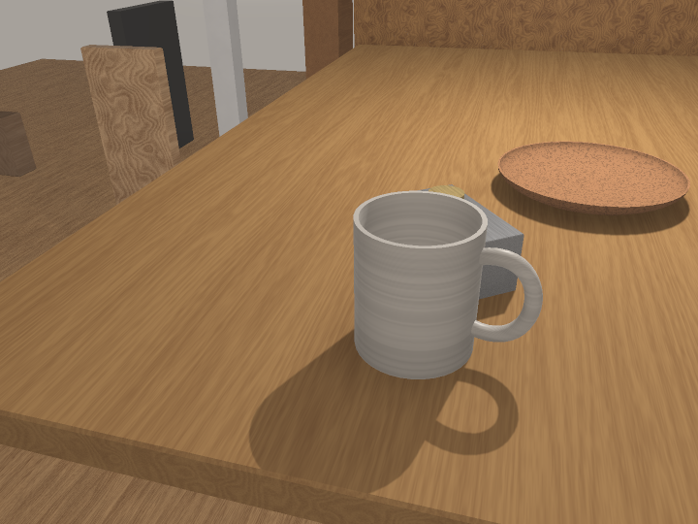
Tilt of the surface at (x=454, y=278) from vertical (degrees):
0
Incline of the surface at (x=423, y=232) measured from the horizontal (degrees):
90
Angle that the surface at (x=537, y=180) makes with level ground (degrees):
0
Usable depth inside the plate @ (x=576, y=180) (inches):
0.7
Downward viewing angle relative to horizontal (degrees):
30
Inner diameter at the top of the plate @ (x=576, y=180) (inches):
6.9
